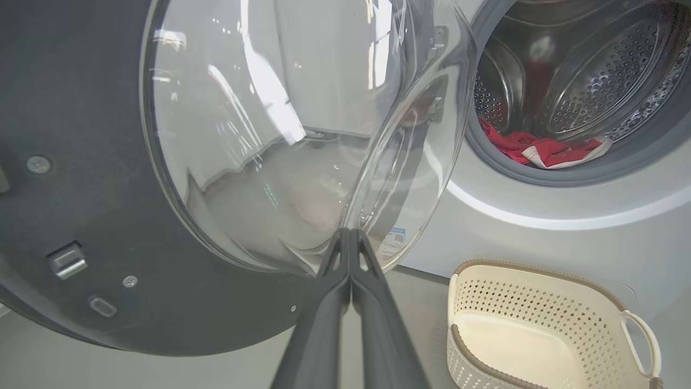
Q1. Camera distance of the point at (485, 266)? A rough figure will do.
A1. 50 centimeters

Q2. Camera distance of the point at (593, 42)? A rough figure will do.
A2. 50 centimeters

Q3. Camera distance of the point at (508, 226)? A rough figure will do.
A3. 47 centimeters

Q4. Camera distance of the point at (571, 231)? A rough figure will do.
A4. 43 centimeters

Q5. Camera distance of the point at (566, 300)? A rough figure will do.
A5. 48 centimeters

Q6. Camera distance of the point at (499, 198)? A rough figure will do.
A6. 46 centimeters

